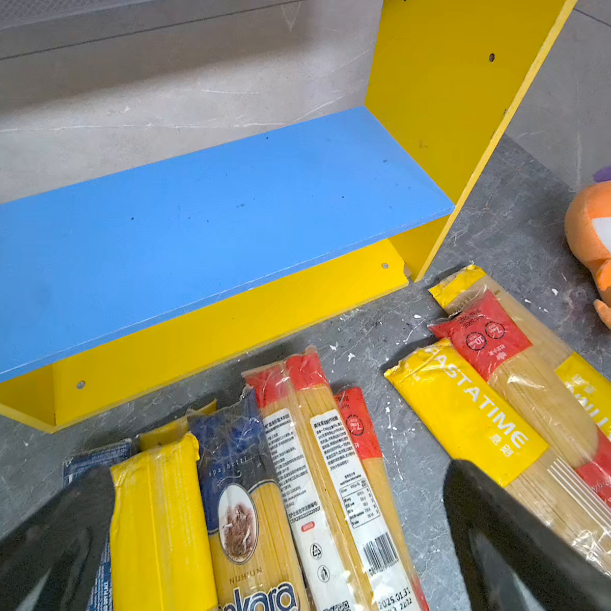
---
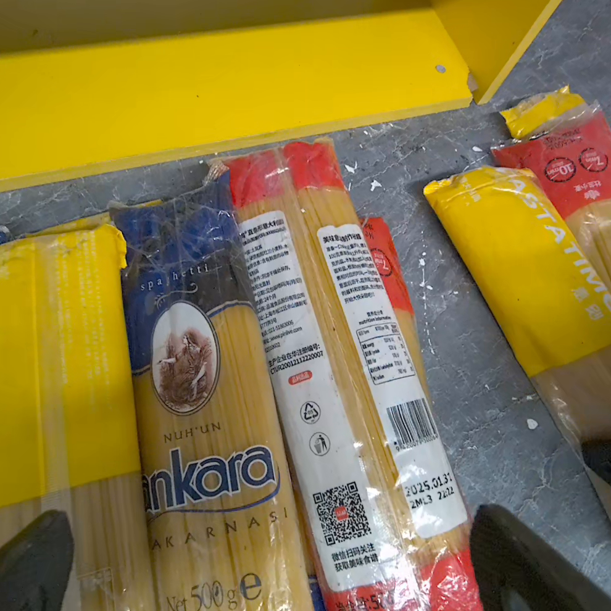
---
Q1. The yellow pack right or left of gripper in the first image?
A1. Left.

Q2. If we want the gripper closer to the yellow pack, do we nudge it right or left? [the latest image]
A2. Right.

